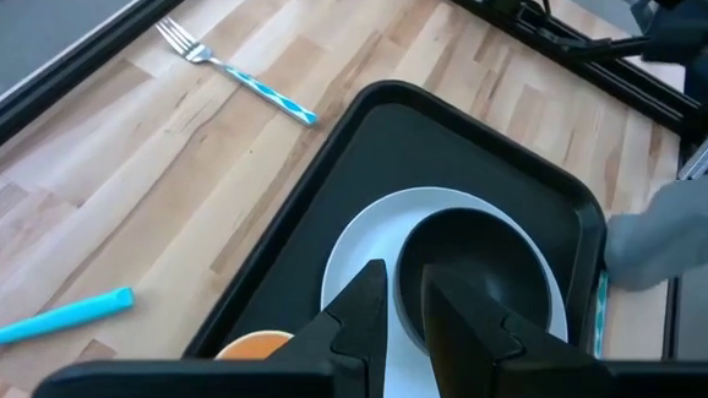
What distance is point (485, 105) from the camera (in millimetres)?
567

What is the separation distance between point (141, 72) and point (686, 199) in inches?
23.37

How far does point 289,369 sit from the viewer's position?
0.115 ft

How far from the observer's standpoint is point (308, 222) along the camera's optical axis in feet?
1.397

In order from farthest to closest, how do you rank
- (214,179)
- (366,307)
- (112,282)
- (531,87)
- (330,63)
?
1. (531,87)
2. (330,63)
3. (214,179)
4. (112,282)
5. (366,307)

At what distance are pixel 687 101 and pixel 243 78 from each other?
722 millimetres

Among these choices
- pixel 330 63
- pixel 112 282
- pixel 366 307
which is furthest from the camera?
pixel 330 63

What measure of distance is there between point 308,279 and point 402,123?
23.9 cm

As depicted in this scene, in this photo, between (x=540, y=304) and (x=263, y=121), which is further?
(x=263, y=121)

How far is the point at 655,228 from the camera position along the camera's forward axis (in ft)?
1.347

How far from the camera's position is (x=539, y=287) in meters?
0.374

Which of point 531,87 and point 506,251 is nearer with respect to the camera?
point 506,251

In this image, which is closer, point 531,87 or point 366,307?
point 366,307

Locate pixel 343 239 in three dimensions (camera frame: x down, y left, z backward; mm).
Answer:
(42, 10, -408)

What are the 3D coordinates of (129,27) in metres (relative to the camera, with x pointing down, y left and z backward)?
(-0.198, 0.259, -0.471)

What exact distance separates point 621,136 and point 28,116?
2.539 ft

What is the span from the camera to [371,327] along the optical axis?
0.068m

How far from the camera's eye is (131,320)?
352 millimetres

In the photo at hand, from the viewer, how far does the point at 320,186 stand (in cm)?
44.6

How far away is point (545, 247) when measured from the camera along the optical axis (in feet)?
1.582

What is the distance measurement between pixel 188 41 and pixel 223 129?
0.132 metres

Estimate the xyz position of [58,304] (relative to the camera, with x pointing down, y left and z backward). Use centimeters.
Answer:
(9.0, 25.3, -34.5)

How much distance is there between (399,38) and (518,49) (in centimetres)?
21.0
